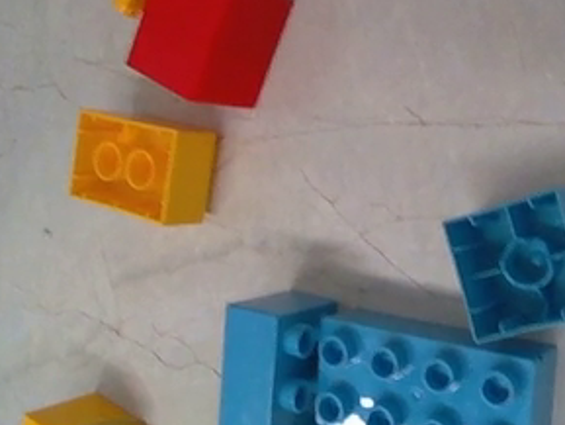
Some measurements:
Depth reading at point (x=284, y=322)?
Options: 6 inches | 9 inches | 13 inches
9 inches
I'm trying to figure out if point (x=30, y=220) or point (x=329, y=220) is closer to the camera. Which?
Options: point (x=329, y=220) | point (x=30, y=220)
point (x=329, y=220)
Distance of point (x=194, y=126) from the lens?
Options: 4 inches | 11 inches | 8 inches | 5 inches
11 inches
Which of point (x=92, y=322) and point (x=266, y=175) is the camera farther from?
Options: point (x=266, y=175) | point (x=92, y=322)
point (x=92, y=322)
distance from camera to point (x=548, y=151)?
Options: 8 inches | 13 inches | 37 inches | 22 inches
8 inches
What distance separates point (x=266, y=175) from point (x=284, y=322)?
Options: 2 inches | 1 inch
2 inches
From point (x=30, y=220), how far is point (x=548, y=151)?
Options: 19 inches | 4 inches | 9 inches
9 inches
